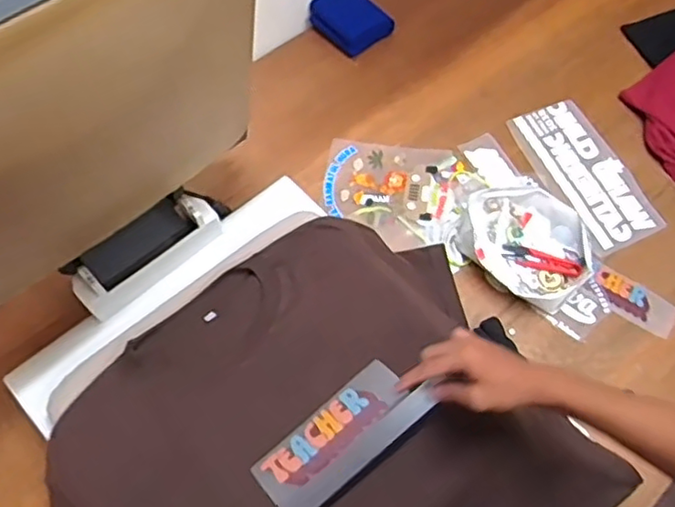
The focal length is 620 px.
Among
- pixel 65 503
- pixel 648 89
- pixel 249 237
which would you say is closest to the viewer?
pixel 65 503

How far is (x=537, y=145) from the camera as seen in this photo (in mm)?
982

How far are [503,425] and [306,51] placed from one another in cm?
69.9

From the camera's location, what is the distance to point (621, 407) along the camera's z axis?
530 mm

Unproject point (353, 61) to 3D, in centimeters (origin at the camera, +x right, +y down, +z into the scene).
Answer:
(2.8, -32.4, 105.2)

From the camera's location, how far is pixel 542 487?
2.268 ft

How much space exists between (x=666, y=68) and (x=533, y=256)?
1.510ft

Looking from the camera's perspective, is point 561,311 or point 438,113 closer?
point 561,311

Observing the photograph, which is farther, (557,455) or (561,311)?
(561,311)

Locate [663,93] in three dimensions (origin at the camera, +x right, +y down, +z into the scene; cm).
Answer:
(55.3, -27.1, 100.1)

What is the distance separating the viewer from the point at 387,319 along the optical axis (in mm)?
747

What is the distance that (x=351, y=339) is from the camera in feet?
2.437

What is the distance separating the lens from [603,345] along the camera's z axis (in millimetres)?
843

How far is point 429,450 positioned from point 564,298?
1.032ft

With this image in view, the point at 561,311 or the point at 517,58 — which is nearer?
the point at 561,311

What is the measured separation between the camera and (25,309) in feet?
2.875

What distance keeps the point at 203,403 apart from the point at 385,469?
221mm

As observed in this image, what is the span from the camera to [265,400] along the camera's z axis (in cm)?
72.8

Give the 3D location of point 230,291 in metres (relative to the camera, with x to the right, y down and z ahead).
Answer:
(-0.126, 0.046, 0.757)

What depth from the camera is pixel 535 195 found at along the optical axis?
90.8cm

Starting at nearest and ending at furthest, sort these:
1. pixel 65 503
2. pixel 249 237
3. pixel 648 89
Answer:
pixel 65 503 → pixel 249 237 → pixel 648 89

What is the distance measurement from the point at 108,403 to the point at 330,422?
0.788 feet

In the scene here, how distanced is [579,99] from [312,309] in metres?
0.618
